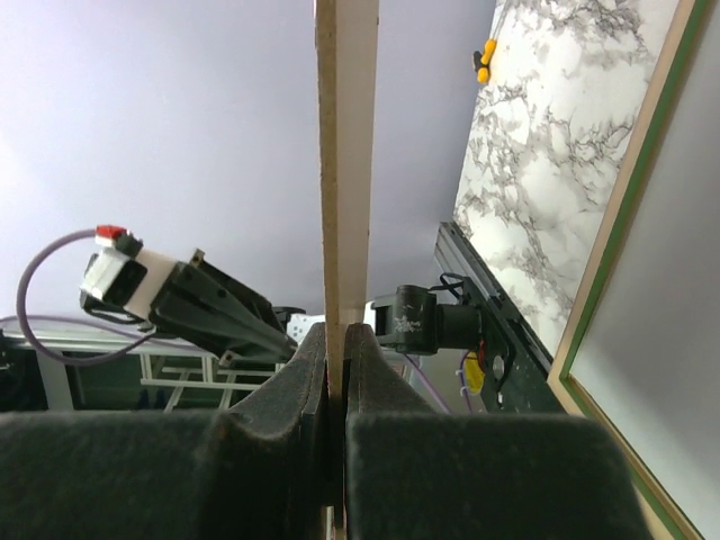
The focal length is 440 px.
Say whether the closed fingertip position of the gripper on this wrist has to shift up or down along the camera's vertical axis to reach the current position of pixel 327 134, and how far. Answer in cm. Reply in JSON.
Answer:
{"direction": "up", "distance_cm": 4.4}

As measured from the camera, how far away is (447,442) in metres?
0.03

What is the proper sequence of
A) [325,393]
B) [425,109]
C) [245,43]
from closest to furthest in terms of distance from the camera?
[325,393] < [245,43] < [425,109]

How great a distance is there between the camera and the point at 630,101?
349 millimetres

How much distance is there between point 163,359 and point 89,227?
216.4cm

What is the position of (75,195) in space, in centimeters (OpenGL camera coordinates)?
(-51.0, 13.7, -77.7)

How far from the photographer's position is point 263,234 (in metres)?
0.84

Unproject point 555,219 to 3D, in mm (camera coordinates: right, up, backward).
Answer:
(197, 54, -450)

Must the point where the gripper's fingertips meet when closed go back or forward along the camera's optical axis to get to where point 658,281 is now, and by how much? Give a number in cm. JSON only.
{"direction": "forward", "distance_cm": 15.7}

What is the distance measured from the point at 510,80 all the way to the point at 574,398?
41.5cm

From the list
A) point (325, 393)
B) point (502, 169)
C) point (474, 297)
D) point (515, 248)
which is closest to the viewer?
point (325, 393)

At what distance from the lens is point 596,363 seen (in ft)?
1.18

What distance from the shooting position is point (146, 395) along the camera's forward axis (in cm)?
277.6

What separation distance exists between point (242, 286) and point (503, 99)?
43.0 centimetres

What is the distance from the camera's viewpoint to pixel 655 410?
0.30m

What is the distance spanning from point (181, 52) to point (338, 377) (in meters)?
0.76

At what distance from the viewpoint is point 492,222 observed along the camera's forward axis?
0.61 metres

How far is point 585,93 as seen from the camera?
16.13 inches

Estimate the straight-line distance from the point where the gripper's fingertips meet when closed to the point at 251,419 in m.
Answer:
0.08

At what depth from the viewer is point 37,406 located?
9.086 feet

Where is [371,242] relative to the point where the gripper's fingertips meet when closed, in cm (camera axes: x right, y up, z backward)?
(2.3, 7.9, -72.2)

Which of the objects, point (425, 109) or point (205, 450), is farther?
point (425, 109)

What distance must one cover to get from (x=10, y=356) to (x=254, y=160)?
63.7 cm

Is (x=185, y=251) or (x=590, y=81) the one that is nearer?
(x=590, y=81)

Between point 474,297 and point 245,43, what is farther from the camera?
point 245,43

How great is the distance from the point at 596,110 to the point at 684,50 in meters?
0.10

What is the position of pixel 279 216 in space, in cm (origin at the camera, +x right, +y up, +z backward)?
(-15.6, 10.5, -82.8)
